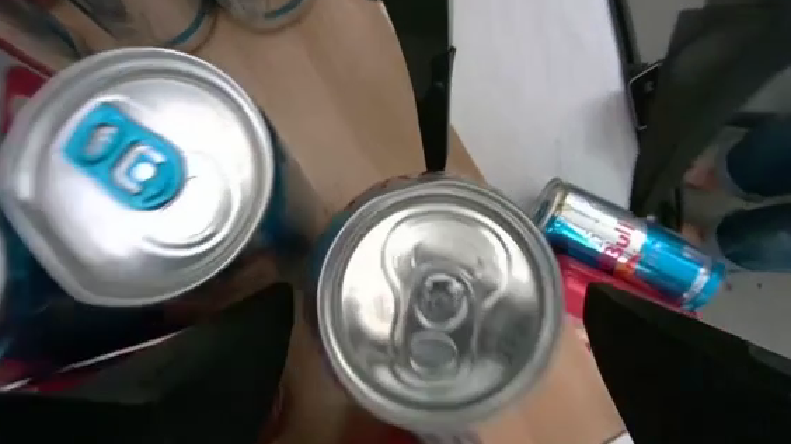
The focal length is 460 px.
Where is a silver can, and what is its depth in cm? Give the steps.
Pixel: (133, 167)
Endpoints: (33, 250), (244, 92)
Apparent size = √((244 − 33)² + (250 − 92)²) = 264 px
Real size ≈ 5.1 cm
Depth = focal length × real size / apparent size = 460 × 5.1 / 264 = 8.9 cm
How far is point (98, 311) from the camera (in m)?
0.119
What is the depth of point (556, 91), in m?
0.387
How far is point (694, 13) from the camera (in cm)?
15.0
